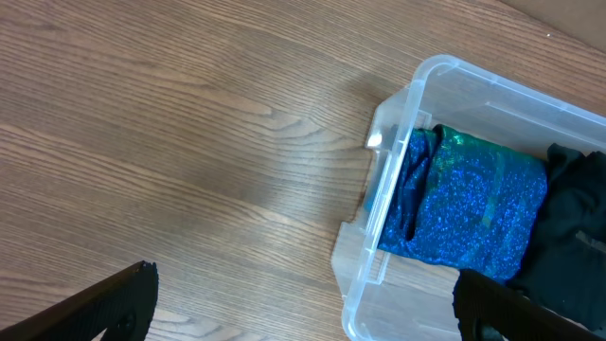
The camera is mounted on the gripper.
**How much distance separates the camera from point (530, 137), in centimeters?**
The distance between the lens and point (530, 137) is 37.9cm.

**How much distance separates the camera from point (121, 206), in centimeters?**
The distance between the lens and point (121, 206) is 36.7cm.

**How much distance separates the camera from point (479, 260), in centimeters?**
The distance between the lens and point (479, 260) is 38.1cm.

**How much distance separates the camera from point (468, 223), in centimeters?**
The distance between the lens and point (468, 223) is 36.6cm.

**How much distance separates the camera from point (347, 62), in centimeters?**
The distance between the lens and point (347, 62) is 39.7cm.

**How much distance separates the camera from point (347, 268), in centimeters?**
The distance between the lens and point (347, 268) is 40.6cm.

